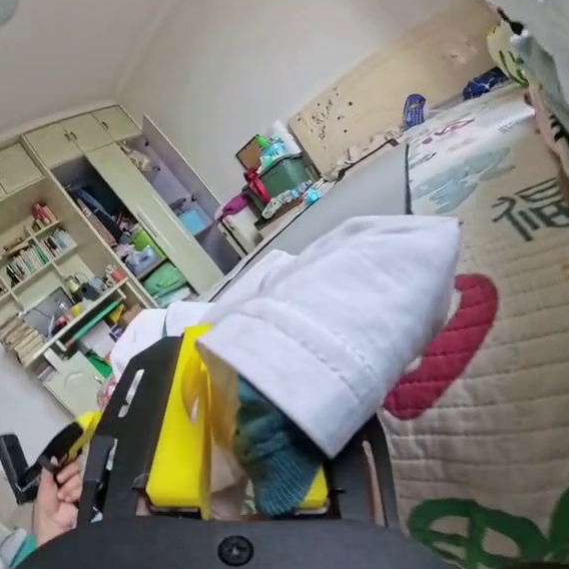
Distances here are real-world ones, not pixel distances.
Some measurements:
[request] Length of the straight line joining pixel (x=13, y=221) and pixel (x=54, y=381)?
[reply] 214 centimeters.
[request] Length of the straight line joining pixel (x=221, y=100) and pixel (x=296, y=80)?
[reply] 91 centimeters.
[request] Length of the straight line joining pixel (x=21, y=410) and pixel (x=107, y=134)?
[reply] 359 centimeters.
[request] How much distance separates the camera from pixel (x=21, y=410)?
[reply] 201 centimeters.
